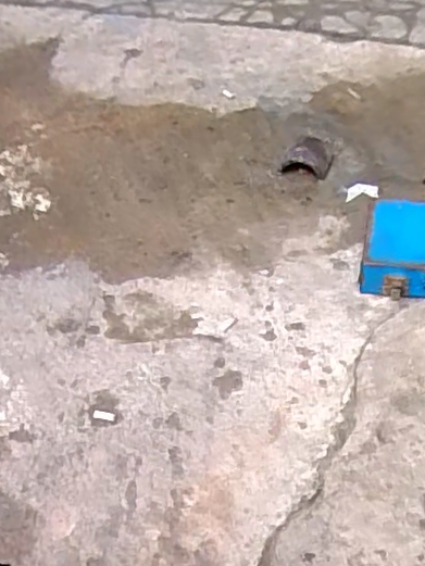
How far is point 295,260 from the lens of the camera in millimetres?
970

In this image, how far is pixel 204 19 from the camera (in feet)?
5.166

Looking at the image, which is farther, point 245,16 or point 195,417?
point 245,16

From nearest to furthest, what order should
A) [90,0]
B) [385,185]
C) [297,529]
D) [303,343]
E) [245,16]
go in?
[297,529], [303,343], [385,185], [245,16], [90,0]

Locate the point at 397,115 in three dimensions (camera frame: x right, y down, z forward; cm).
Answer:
(34.2, -30.6, 122.8)

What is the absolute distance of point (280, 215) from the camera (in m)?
1.054

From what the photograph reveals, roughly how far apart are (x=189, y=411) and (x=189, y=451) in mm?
56

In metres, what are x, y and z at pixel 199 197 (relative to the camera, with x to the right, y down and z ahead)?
(-0.018, -0.135, 1.091)

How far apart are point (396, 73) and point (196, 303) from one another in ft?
2.391

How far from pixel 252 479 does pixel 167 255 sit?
0.395 m

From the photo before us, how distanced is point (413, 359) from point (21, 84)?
3.484 ft

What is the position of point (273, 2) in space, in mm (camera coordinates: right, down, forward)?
(146, -641, 1602)

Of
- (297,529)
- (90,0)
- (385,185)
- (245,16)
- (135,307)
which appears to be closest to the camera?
(297,529)

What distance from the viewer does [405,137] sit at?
117.1cm

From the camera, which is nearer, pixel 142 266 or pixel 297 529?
pixel 297 529

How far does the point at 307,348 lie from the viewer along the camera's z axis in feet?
2.766

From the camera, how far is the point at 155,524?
0.693 metres

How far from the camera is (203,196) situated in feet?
3.583

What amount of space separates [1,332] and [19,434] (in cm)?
18.0

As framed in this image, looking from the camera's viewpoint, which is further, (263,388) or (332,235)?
(332,235)

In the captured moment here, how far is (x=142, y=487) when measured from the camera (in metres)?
0.727

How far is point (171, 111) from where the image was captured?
130.4 cm

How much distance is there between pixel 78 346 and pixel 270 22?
964 mm
